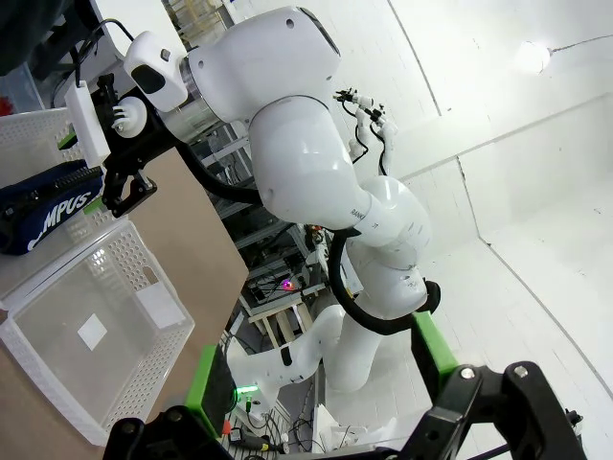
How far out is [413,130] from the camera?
3.323 meters

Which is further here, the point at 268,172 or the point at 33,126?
the point at 33,126

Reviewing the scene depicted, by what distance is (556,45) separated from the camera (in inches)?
105.47

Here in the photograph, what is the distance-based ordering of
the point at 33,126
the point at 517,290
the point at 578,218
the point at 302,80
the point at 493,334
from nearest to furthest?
the point at 302,80 → the point at 33,126 → the point at 493,334 → the point at 517,290 → the point at 578,218

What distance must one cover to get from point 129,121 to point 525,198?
13.368ft

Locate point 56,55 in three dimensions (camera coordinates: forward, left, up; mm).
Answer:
(1277, 1304, 938)

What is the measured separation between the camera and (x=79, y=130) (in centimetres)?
23.9

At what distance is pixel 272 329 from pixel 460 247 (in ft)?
7.367

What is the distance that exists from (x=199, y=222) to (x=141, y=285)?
0.363m

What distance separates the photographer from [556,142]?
3.090m

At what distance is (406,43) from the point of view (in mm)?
2982

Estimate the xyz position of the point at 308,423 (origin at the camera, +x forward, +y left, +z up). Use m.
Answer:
(1.270, -0.005, -0.756)

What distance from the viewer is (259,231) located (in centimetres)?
261.4

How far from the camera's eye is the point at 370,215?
1.277 ft

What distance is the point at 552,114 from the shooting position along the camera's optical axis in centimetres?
299.0

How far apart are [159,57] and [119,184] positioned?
0.158m

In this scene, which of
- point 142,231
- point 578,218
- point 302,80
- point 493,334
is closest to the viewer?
point 302,80

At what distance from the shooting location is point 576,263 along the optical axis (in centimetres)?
224.3

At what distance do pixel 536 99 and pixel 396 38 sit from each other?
1666 mm

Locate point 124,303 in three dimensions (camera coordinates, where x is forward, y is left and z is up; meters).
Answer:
(0.517, 0.304, -0.112)

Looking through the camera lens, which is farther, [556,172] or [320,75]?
[556,172]

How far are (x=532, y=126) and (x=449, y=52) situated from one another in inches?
47.69

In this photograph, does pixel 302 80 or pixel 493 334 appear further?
pixel 493 334
